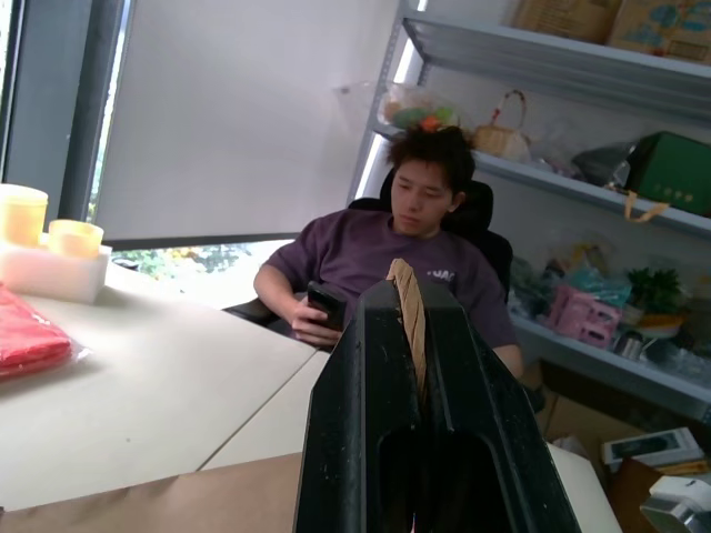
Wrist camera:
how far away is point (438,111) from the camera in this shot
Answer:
~1.514 m
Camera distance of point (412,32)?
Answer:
~1.622 m
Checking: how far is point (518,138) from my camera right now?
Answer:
~1.410 m
